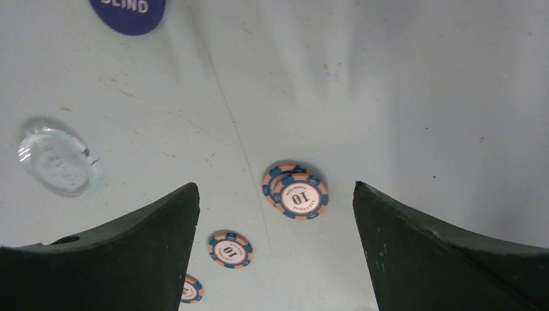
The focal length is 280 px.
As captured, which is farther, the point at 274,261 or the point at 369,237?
the point at 274,261

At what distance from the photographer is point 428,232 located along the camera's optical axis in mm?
81

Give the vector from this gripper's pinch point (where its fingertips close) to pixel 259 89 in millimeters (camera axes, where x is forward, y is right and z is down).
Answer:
(26, -11, -59)

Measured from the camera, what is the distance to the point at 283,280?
0.254 metres

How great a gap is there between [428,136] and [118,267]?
0.177 meters

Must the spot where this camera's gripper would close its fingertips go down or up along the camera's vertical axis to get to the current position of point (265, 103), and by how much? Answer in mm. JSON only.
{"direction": "up", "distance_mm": 51}

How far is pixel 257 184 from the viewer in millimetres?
209

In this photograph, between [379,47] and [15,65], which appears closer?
[379,47]

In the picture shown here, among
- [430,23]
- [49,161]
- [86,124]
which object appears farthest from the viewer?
[49,161]

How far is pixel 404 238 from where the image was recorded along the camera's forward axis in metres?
0.089

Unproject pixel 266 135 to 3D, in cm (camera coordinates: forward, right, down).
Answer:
(19.0, -0.7, -1.4)

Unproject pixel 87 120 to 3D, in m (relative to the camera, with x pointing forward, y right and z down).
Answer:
(0.203, -0.139, -0.027)

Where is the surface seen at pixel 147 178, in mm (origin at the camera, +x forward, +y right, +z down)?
(220, -102, 17)

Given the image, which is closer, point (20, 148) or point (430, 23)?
point (430, 23)

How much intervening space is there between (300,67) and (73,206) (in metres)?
0.233

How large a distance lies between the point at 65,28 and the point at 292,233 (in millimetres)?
212

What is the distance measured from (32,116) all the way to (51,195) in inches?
2.96

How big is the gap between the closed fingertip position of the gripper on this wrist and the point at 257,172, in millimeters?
57

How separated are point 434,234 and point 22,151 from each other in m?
0.292

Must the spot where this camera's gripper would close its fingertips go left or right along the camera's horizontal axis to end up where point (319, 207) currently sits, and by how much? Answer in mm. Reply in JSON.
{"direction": "right", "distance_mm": 32}

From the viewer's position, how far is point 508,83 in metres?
0.155

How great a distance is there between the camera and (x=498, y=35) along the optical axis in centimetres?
14.6

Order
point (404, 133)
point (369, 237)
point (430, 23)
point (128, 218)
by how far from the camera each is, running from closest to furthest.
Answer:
point (128, 218), point (369, 237), point (430, 23), point (404, 133)

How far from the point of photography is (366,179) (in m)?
0.195

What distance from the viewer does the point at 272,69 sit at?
16.9cm

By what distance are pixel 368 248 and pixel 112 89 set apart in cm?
18.8

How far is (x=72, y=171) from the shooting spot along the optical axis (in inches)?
8.94
